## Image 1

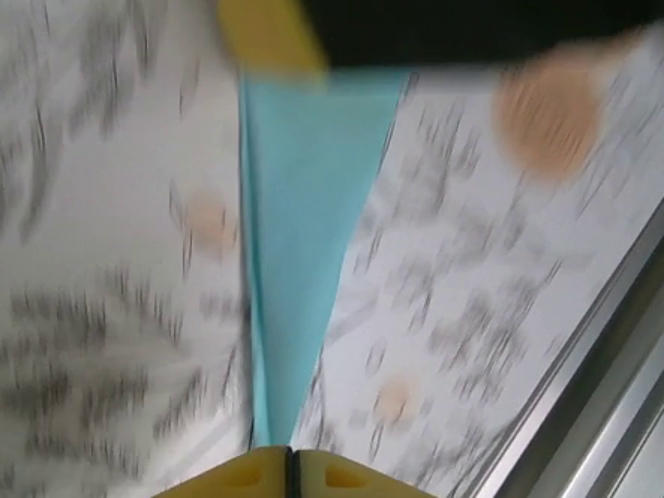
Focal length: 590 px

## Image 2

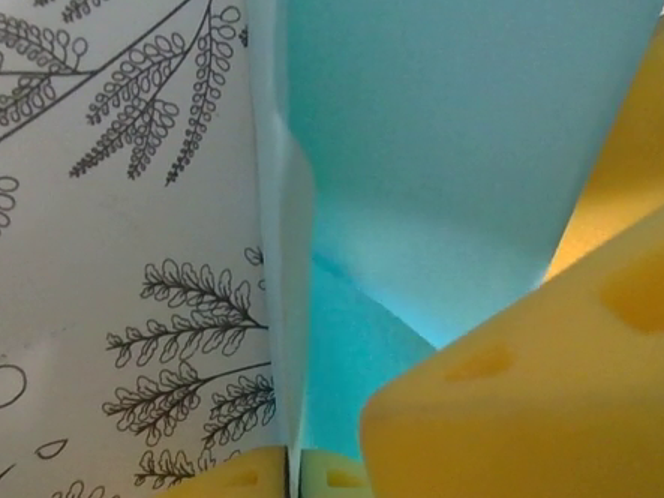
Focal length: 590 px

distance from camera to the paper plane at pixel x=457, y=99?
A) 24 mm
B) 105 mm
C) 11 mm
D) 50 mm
B

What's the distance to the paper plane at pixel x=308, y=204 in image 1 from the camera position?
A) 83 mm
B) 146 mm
B

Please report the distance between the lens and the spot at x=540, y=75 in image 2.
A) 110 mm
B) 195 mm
A

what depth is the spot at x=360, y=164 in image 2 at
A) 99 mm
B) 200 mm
A

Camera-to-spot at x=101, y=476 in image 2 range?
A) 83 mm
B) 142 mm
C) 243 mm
A

